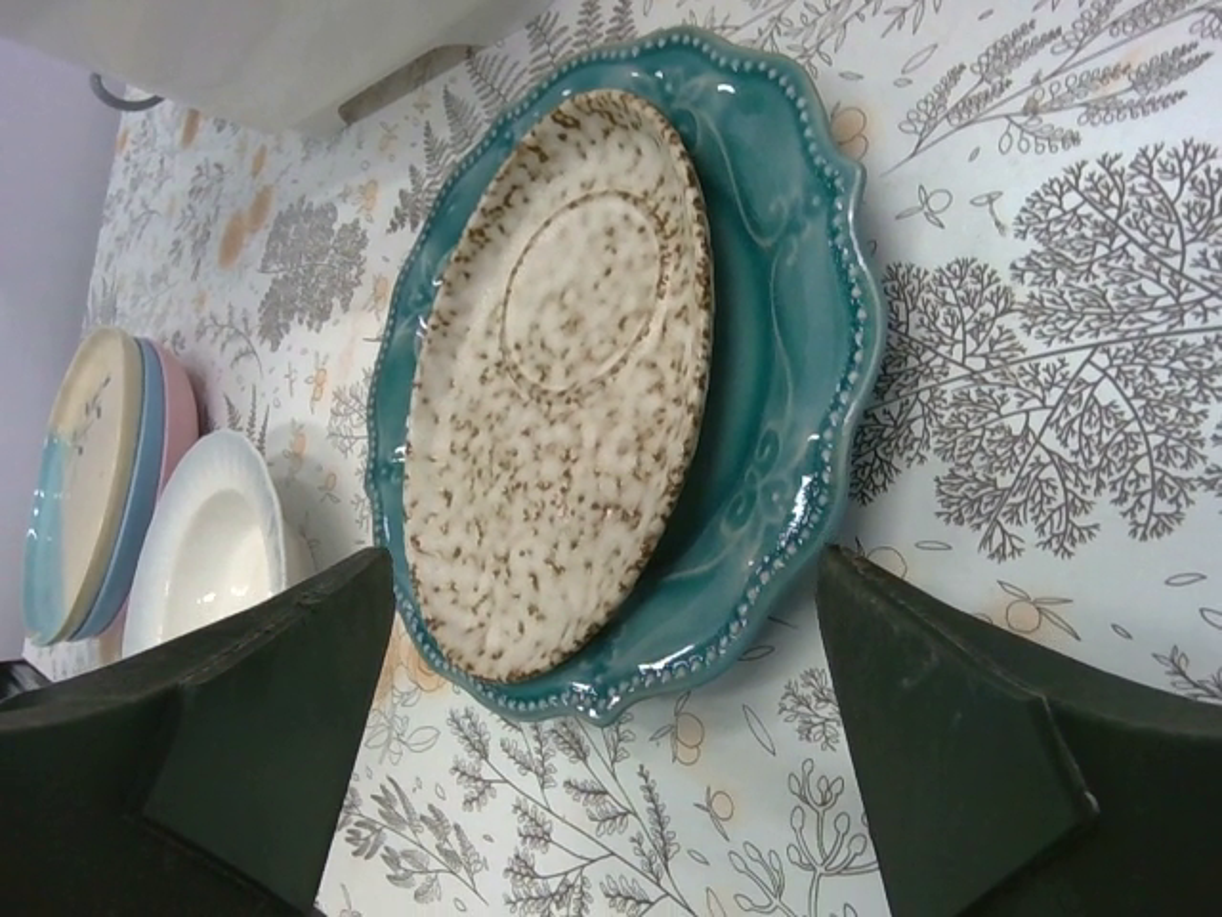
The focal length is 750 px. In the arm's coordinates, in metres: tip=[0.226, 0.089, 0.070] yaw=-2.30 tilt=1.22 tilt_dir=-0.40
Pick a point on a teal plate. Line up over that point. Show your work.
Teal plate: at (799, 325)
Going straight down, the gripper lands at: (717, 575)
Gap right in the picture: about 0.023 m
Gap up in the picture: about 0.057 m
Picture right, in the arm's axes = (cos(yaw), sin(yaw)) = (cos(-2.30), sin(-2.30)) = (-0.666, -0.746)
Picture up, in the arm's axes = (-sin(yaw), cos(yaw)) = (0.746, -0.666)
Move = gap right * picture right + gap up * picture up = 0.023 * (-0.666, -0.746) + 0.057 * (0.746, -0.666) = (0.027, -0.055) m
Goal = tip + move = (0.226, 0.089) + (0.027, -0.055) = (0.253, 0.034) m
Distance to move = sqrt(0.027^2 + (-0.055)^2) = 0.061 m
Already lined up (within 0.02 m)? 0.061 >= 0.02, so no
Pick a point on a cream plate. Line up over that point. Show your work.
Cream plate: at (558, 400)
Going straight down, the gripper lands at: (717, 575)
Gap right in the picture: about -0.055 m
Gap up in the picture: about 0.054 m
Picture right, in the arm's axes = (cos(yaw), sin(yaw)) = (cos(-2.30), sin(-2.30)) = (-0.666, -0.746)
Picture up, in the arm's axes = (-sin(yaw), cos(yaw)) = (0.746, -0.666)
Move = gap right * picture right + gap up * picture up = -0.055 * (-0.666, -0.746) + 0.054 * (0.746, -0.666) = (0.077, 0.005) m
Goal = tip + move = (0.226, 0.089) + (0.077, 0.005) = (0.303, 0.094) m
Distance to move = sqrt(0.077^2 + 0.005^2) = 0.077 m
Already lined up (within 0.02 m)? 0.077 >= 0.02, so no
